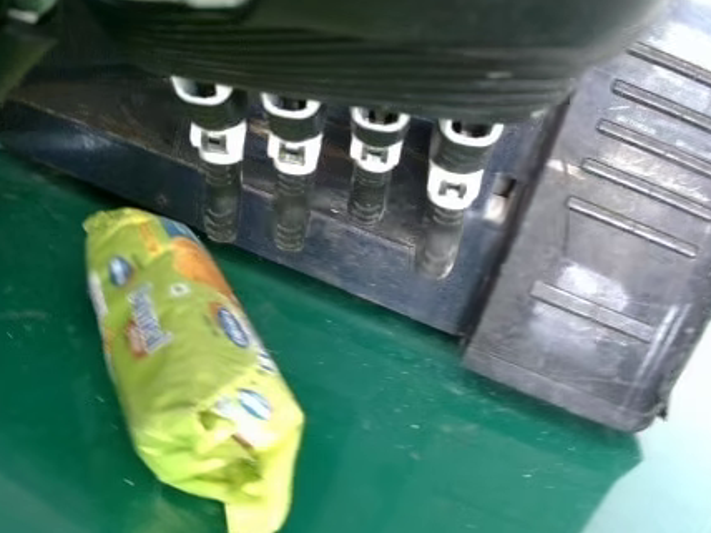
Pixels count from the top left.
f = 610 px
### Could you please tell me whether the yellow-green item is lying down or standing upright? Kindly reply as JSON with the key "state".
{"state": "lying down"}

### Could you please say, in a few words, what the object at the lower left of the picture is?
A printed snack packet

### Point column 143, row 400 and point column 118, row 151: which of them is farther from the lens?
Point column 118, row 151

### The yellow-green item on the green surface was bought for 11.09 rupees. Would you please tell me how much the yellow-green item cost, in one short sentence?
It cost 11.09 rupees.

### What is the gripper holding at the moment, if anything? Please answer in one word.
Nothing

